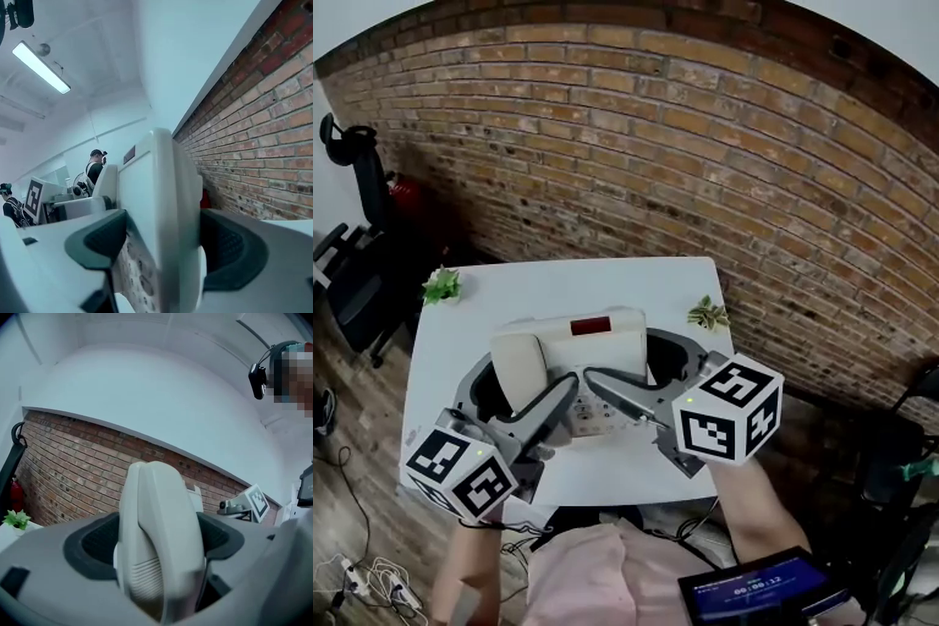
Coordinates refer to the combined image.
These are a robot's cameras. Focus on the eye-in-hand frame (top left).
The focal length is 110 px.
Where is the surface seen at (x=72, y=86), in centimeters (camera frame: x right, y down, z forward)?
(-174.8, -142.9, 179.0)

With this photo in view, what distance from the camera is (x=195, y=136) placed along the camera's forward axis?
1195mm

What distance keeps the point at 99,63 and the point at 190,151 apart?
2.226m

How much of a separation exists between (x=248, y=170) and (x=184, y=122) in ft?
2.686

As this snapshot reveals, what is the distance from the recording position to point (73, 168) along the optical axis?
228.9cm

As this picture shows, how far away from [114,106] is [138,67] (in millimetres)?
1008

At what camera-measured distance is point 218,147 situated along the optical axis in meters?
0.827

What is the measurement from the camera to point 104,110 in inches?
92.85

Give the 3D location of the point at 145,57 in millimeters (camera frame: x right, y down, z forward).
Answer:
(-179, -1403, 1268)

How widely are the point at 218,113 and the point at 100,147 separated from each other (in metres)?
2.347

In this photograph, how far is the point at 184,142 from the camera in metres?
1.626

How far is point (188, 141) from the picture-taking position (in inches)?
56.86

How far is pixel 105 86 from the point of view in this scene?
2202mm

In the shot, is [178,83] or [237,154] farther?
[178,83]

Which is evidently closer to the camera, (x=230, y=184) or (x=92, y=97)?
(x=230, y=184)

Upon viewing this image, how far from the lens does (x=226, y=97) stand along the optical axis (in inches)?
21.29

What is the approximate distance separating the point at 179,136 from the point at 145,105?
123.1 cm

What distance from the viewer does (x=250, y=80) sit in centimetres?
35.1

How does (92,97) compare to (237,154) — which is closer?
(237,154)

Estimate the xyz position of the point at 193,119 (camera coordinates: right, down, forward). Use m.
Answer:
(0.376, -0.388, 1.085)

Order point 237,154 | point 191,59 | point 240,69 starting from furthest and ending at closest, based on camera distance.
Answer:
point 237,154 → point 191,59 → point 240,69

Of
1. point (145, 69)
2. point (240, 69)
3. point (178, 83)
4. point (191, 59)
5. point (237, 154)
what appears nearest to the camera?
point (240, 69)

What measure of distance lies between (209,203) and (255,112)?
4.301 ft
